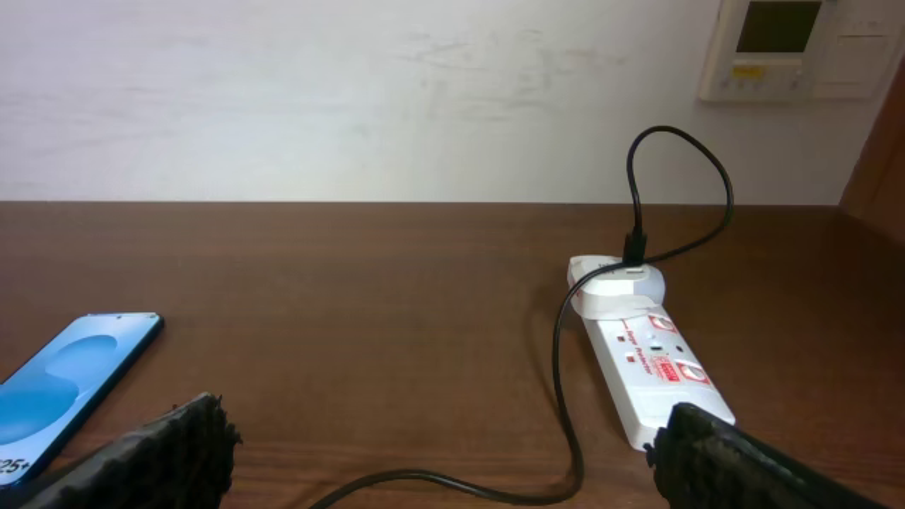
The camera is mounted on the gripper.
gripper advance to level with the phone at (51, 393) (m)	0.17
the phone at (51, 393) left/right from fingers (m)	left: 0.27
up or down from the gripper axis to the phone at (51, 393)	down
